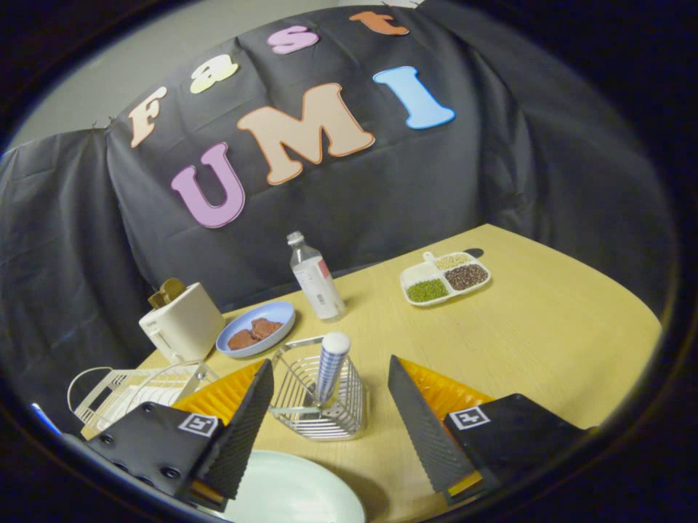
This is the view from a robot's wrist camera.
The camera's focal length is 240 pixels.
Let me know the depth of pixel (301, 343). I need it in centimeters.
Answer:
Around 23.3 centimeters
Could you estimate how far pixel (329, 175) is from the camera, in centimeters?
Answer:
Around 69.4 centimeters
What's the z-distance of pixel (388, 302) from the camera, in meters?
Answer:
Around 0.442 meters
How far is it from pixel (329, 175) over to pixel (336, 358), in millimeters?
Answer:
Around 692 millimeters
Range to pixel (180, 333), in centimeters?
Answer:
Around 40.1 centimeters
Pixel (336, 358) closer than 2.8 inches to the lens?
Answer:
No
